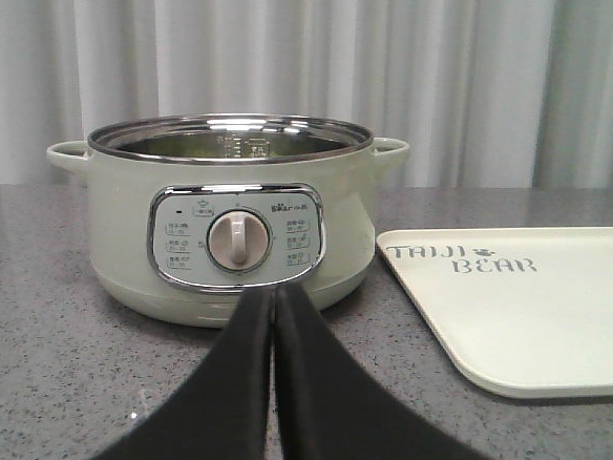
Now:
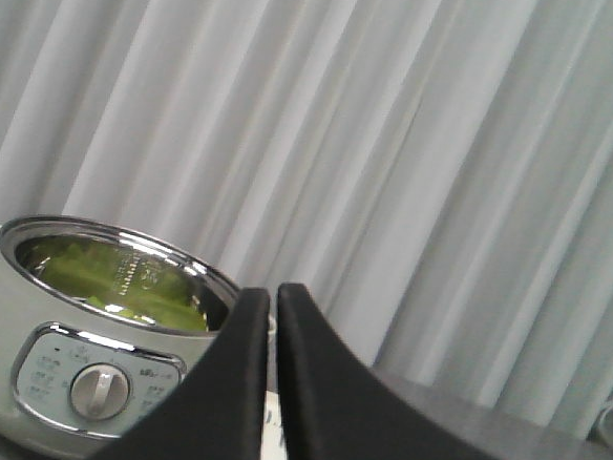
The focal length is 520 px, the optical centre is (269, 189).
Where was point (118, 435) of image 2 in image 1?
[274, 281]
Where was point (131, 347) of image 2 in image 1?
[253, 186]
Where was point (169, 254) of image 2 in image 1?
[264, 124]
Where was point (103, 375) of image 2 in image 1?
[234, 223]
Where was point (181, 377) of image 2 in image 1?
[317, 204]
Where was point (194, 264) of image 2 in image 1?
[293, 122]
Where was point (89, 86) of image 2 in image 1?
[134, 14]
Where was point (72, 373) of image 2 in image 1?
[204, 230]
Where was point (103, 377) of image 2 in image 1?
[235, 225]
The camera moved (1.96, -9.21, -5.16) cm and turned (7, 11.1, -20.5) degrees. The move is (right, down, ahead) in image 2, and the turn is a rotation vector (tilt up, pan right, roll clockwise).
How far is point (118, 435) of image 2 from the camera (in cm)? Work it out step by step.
In image 1: (274, 281)
Lens distortion: small
With the camera's turn undone = (274, 281) rotated by (-7, -11.1, 20.5) degrees = (126, 327)
Shift in y = 327 - 435 = -108 px
Pixels from centre = 327 - 189 = 138 px
Depth = (focal length * move down - pixels from centre * move ahead) / shift = (520 * (-9.21) - 138 * (-5.16)) / (-108) = (-4789.2 - (-712.08)) / (-108) = -4077.12 / (-108) = 37.8 cm
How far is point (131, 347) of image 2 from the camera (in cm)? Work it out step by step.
In image 1: (253, 186)
Lens distortion: small
With the camera's turn undone = (253, 186) rotated by (-7, -11.1, 20.5) degrees = (143, 225)
Shift in y = 225 - 347 = -122 px
Pixels from centre = 225 - 189 = 36 px
Depth = (focal length * move down - pixels from centre * move ahead) / shift = (520 * (-9.21) - 36 * (-5.16)) / (-122) = (-4789.2 - (-185.76)) / (-122) = -4603.44 / (-122) = 37.7 cm
